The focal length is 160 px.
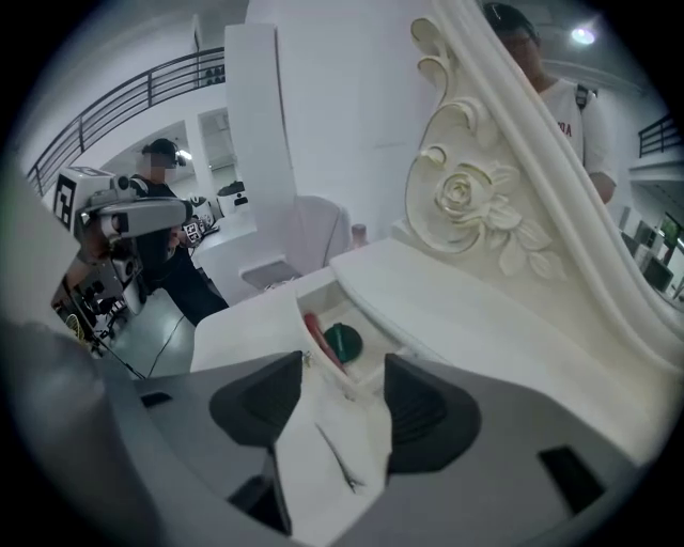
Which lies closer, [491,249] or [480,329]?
[480,329]

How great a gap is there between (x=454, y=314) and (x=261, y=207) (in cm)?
87.5

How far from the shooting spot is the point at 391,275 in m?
0.200

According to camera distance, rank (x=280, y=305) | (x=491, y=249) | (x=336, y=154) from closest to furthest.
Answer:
1. (x=491, y=249)
2. (x=280, y=305)
3. (x=336, y=154)

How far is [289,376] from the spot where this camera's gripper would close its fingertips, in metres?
0.038

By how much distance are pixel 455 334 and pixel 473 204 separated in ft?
0.420

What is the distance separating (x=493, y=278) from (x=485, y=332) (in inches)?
2.93

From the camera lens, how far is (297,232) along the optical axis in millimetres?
761

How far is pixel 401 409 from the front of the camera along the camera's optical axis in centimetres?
6.6

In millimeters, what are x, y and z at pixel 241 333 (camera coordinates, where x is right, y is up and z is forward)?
(-184, -108, 250)

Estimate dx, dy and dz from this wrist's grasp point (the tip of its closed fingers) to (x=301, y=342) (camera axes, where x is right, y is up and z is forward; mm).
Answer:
(-58, -53, 126)

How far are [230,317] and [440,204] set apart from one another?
40.3 cm

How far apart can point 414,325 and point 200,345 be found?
1.165 feet

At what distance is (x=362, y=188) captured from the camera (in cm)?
35.0

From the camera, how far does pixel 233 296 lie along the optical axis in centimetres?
83.7

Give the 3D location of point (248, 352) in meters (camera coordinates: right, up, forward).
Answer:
(-0.153, -0.125, 0.221)

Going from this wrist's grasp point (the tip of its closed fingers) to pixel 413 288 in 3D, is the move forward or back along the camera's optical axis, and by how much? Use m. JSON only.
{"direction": "forward", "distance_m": 0.070}

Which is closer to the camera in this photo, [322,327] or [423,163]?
[423,163]

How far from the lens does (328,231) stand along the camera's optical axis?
50.5 cm

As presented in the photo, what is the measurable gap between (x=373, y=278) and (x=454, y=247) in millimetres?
113

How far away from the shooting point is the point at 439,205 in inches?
6.50

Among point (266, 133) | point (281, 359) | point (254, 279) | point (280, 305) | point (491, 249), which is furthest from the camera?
point (254, 279)

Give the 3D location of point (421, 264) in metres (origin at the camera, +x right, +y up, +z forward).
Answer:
(0.109, 0.013, 0.213)

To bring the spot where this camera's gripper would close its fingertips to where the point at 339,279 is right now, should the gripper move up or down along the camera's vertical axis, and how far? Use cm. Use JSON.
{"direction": "up", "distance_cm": 4.5}

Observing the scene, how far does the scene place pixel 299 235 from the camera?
29.30 inches

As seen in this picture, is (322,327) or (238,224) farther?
(238,224)

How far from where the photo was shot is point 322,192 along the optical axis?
53.6 cm
